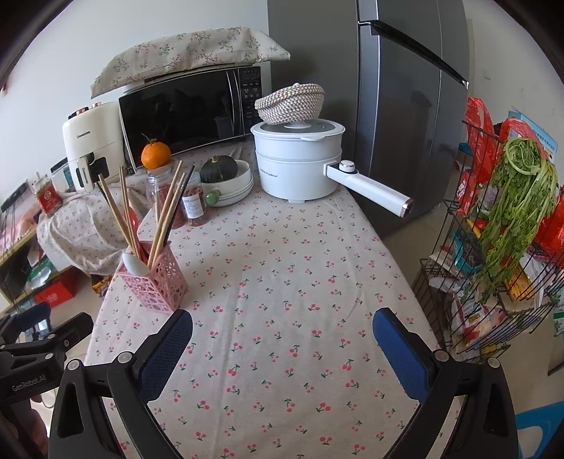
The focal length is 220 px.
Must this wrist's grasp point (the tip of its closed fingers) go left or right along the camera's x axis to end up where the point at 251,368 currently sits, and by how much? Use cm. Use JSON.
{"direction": "left", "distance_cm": 4.3}

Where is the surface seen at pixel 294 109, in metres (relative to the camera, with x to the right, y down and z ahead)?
(0.024, -0.308, 0.414)

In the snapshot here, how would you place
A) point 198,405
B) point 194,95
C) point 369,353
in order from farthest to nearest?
point 194,95
point 369,353
point 198,405

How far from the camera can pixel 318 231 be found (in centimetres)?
45.7

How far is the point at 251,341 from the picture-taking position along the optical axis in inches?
11.19

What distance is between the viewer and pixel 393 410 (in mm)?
187

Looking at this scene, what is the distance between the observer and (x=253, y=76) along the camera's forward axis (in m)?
0.516

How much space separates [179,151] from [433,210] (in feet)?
4.185

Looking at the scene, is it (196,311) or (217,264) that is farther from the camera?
(217,264)

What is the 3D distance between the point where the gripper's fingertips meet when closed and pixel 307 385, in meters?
0.172

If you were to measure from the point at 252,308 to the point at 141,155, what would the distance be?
47.9 cm

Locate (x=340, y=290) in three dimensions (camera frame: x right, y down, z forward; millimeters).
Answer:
(92, 69, 343)

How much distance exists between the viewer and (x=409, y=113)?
0.504 meters

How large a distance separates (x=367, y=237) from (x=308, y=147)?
0.228 m

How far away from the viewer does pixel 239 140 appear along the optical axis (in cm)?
68.7

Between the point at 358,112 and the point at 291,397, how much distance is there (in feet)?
2.169

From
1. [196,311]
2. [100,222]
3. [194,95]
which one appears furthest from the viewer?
[100,222]

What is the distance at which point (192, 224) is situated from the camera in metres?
0.484

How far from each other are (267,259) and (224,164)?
282mm

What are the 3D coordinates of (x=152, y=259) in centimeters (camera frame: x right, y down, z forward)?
(-19.2, 1.6, 27.5)

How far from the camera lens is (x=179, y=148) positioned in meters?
0.566

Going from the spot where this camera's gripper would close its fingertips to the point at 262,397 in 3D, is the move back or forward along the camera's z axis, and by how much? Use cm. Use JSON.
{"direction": "forward", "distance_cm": 9.3}

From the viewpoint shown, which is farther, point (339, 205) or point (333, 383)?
point (339, 205)

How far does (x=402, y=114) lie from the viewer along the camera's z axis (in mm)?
497

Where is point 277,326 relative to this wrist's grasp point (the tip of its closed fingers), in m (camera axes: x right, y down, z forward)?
(-0.010, 0.077, 0.173)

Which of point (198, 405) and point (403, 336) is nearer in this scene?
point (403, 336)

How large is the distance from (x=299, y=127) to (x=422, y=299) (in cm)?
53.9
